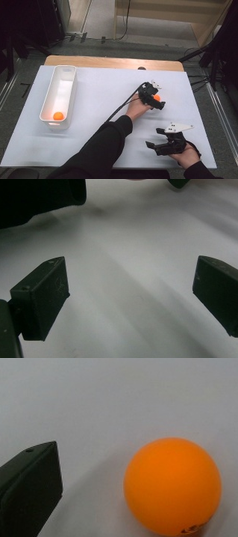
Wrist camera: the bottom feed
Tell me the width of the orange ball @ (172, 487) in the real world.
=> 3.8 cm
